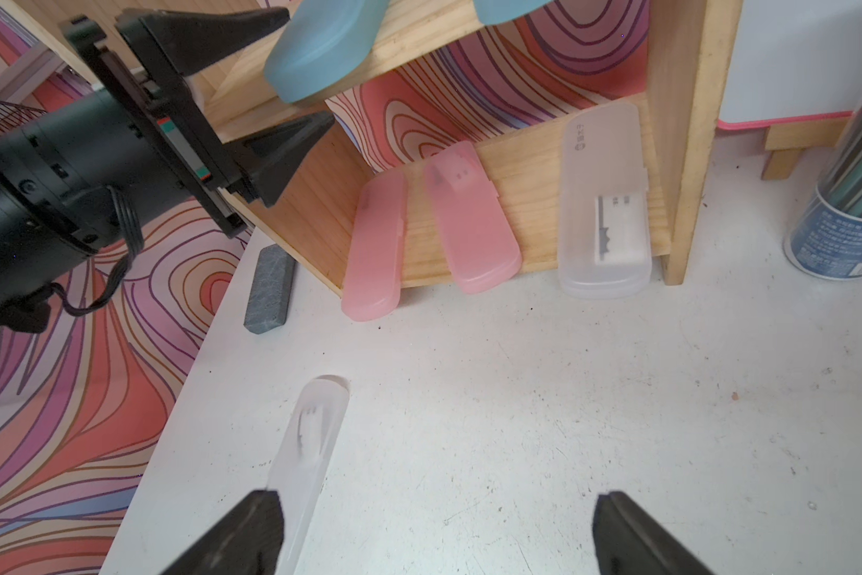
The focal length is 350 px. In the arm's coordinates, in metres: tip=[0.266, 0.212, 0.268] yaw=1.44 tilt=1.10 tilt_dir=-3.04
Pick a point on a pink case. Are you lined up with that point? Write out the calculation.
Pink case: pixel (475, 231)
Spot straight below the gripper: (570, 546)
Gap right in the image: about -0.039 m
Gap up in the image: about 0.273 m
Image right, in the arm's axes = (cos(yaw), sin(yaw)) = (cos(1.44), sin(1.44)) = (0.130, 0.991)
Image up, in the arm's axes = (-sin(yaw), cos(yaw)) = (-0.991, 0.130)
Move = gap right * image right + gap up * image up = -0.039 * (0.130, 0.991) + 0.273 * (-0.991, 0.130) = (-0.276, -0.003) m
New position = tip + move = (0.266, 0.212) + (-0.276, -0.003) = (-0.010, 0.209) m
Distance to move = sqrt((-0.276)^2 + (-0.003)^2) = 0.276 m
Lined up (within 0.02 m)? 0.276 >= 0.02, so no
